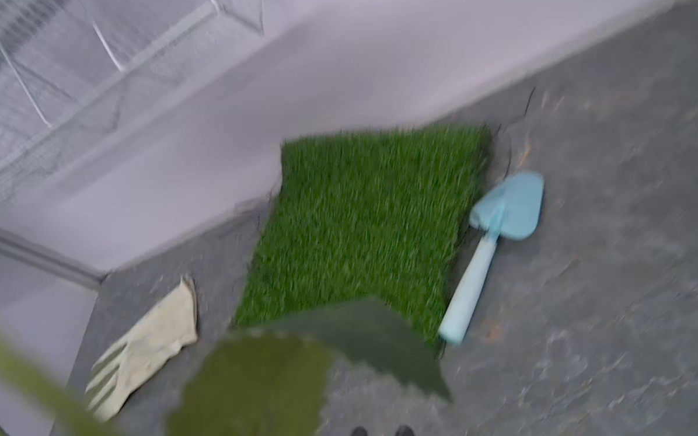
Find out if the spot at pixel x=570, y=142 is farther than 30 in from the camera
no

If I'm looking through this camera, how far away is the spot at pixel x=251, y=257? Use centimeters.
63.7 cm, roughly.

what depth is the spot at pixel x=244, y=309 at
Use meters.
I'd say 0.577 m.

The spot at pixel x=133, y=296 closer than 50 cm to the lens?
no

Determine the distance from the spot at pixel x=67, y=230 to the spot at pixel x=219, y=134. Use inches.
Close to 15.8 in.

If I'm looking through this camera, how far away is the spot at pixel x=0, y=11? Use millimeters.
Around 466 mm.

